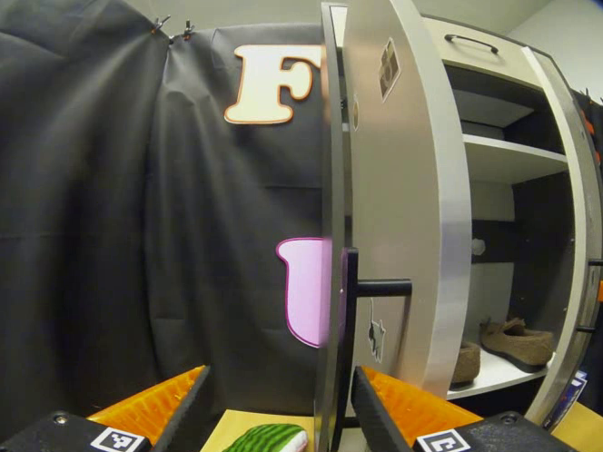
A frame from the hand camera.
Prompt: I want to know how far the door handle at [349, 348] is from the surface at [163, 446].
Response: 92 mm

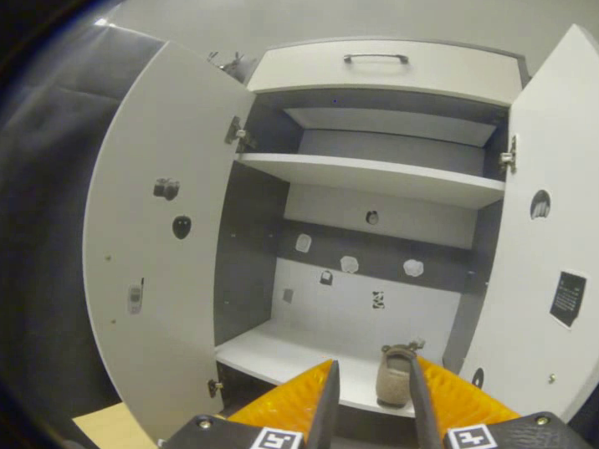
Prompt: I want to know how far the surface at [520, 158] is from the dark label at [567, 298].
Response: 229 mm

